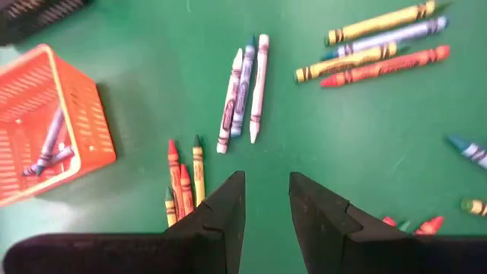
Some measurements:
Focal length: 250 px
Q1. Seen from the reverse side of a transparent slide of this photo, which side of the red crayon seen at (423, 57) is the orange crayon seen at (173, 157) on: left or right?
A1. right

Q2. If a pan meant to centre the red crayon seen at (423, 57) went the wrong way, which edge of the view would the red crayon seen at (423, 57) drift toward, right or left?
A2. right

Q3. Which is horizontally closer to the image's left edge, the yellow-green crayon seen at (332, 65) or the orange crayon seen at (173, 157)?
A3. the orange crayon

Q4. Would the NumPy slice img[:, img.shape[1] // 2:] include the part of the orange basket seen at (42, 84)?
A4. no

